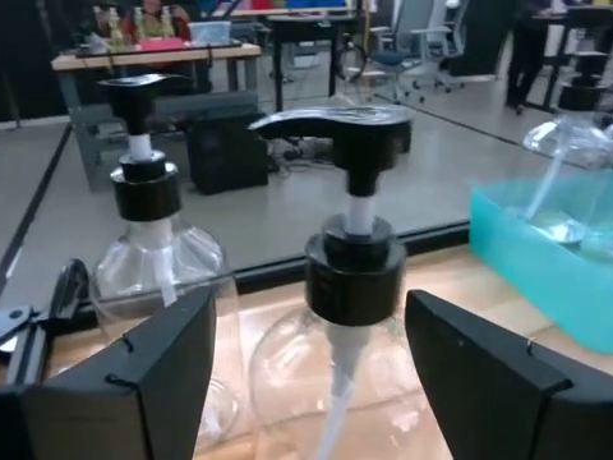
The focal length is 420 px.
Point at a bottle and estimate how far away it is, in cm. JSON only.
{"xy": [164, 261], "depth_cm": 20.1}
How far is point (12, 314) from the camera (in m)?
0.332
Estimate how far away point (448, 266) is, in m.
0.424
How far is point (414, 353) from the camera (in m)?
0.100
